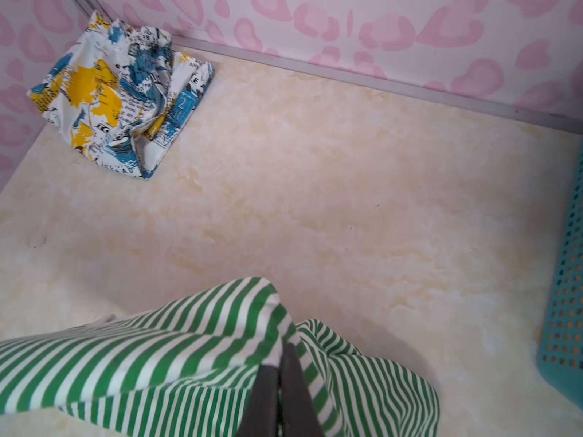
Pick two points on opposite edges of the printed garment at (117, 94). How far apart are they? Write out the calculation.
True size ≈ 25.2 cm
Edges: (78, 150), (163, 30)
Size in pixels = √((163 - 78)² + (150 - 30)²) = 147 px
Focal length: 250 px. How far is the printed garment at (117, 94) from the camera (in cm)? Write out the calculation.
Distance from the camera = focal length · true size / size in pixels = 250 · 25.2 / 147 = 42.9 cm
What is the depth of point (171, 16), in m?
0.465
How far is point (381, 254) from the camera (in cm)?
31.0
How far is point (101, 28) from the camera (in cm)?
46.9
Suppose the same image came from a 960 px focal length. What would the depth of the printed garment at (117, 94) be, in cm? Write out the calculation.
Distance from the camera = focal length · true size / size in pixels = 960 · 25.2 / 147 = 164.6 cm
